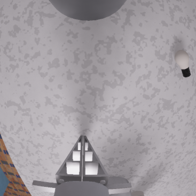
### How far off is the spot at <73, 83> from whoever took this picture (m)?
0.150 meters

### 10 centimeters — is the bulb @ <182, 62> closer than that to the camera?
no

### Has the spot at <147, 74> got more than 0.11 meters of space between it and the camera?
yes

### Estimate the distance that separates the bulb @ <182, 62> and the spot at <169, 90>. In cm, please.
4.4 centimeters

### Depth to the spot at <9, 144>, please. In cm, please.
17.7 centimeters

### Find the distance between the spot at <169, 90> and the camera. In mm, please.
161 millimeters

